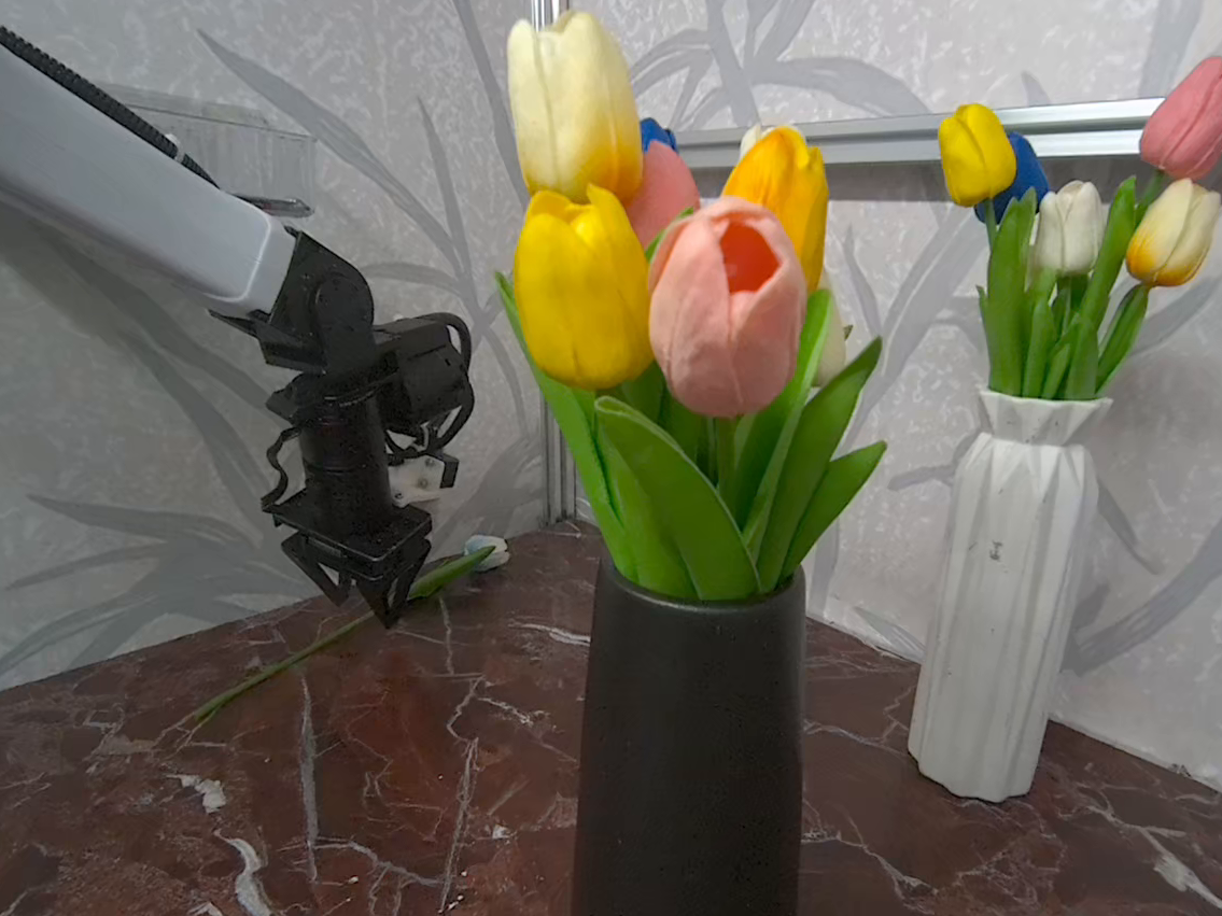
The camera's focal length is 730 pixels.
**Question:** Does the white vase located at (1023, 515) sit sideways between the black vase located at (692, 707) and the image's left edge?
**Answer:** no

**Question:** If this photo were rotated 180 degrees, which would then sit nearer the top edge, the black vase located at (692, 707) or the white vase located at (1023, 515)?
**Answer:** the black vase

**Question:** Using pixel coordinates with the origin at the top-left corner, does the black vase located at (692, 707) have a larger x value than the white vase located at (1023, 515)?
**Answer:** no

